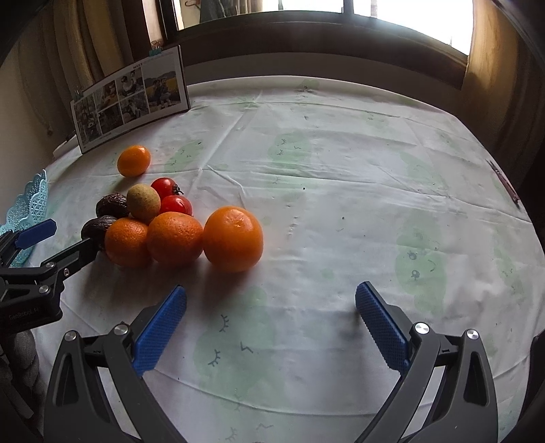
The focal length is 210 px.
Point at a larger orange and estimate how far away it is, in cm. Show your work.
Pixel: (233, 234)
Edges: (233, 206), (233, 272)
Size in the image = 272 - 206 = 66 px
True size ≈ 3.9 cm
Distance from the camera = focal length · true size / size in the image = 210 · 3.9 / 66 = 12.4 cm
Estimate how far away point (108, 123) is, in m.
0.31
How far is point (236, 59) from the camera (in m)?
0.54
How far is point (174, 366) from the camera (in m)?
0.10
